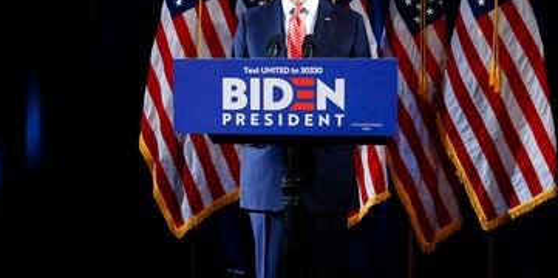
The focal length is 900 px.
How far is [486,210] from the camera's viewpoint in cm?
380

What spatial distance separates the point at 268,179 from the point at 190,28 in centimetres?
174

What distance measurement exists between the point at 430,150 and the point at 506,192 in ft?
1.24

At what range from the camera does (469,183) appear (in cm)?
381

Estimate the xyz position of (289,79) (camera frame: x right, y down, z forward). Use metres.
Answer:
(0.02, -0.13, 1.93)

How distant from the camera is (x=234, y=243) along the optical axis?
15.0ft

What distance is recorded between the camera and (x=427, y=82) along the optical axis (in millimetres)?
3934

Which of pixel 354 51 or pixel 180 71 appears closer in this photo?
pixel 180 71

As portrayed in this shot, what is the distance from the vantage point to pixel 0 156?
5.00m

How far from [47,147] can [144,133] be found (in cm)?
102

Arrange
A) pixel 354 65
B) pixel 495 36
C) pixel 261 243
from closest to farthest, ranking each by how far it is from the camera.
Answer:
pixel 354 65 < pixel 261 243 < pixel 495 36

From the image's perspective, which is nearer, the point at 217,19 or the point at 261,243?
the point at 261,243

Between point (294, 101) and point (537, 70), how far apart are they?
2094 millimetres

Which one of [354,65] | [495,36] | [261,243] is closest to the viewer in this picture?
[354,65]

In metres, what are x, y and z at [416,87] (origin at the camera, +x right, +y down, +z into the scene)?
(0.60, -0.23, 3.92)

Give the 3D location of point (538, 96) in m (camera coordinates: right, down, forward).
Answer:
(1.09, -0.18, 3.71)

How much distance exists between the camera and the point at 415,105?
12.9ft

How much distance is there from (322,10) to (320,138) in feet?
2.41

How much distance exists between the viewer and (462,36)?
3.86 metres

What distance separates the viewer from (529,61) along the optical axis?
374 centimetres

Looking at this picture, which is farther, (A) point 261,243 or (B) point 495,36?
(B) point 495,36

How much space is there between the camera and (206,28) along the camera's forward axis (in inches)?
160

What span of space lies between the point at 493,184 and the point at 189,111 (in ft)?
7.03
